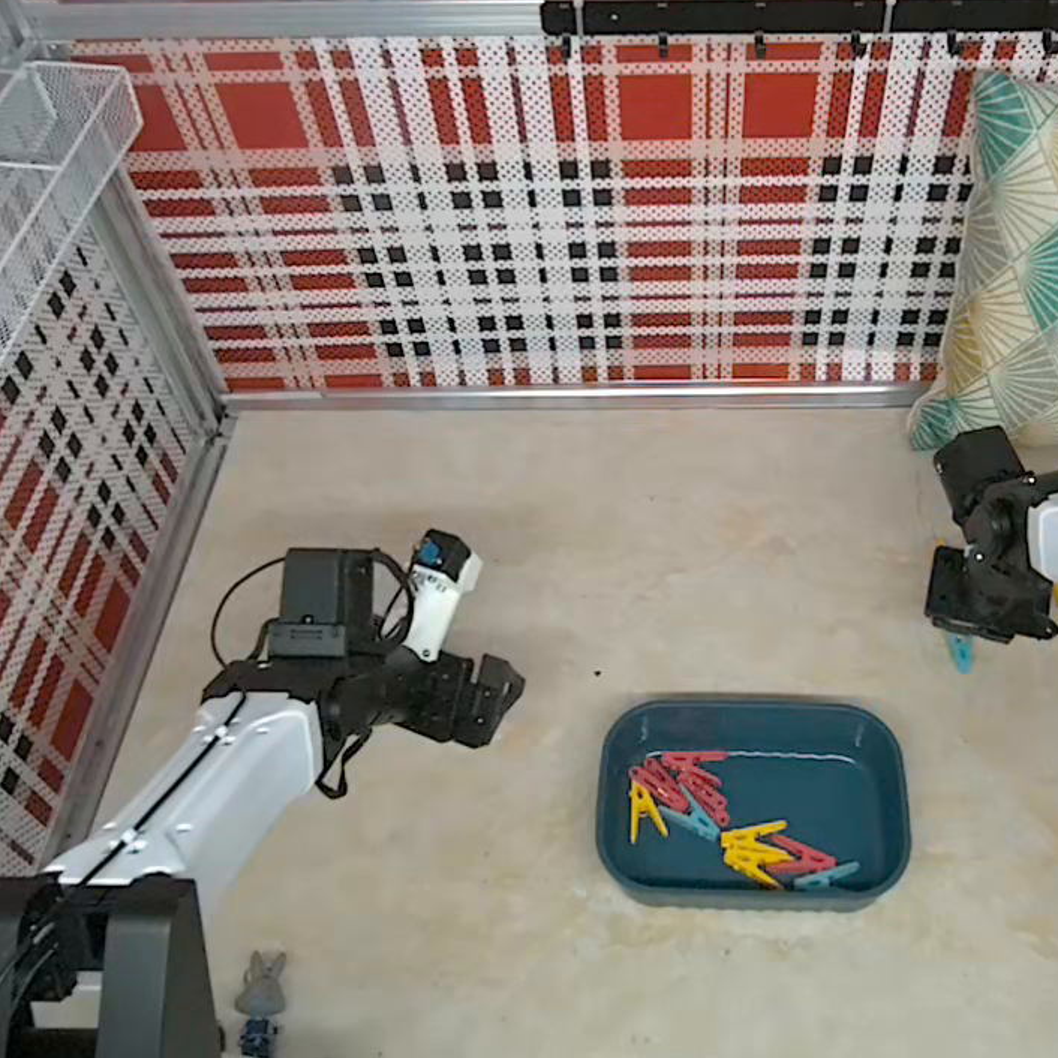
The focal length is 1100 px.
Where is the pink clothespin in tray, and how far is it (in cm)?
(678, 778), 93.4 cm
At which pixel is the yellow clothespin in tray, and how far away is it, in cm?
(748, 850), 89.7 cm
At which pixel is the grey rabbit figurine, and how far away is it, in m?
(261, 995), 0.814 m
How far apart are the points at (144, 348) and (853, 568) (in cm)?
77.9
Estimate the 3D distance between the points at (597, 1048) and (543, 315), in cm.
74.7
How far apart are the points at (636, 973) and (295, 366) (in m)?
0.790
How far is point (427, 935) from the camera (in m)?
0.868
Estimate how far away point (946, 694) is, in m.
1.016
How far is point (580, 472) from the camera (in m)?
1.176
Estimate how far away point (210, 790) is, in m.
0.533
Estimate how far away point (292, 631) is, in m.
0.707
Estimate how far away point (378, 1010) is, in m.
0.832
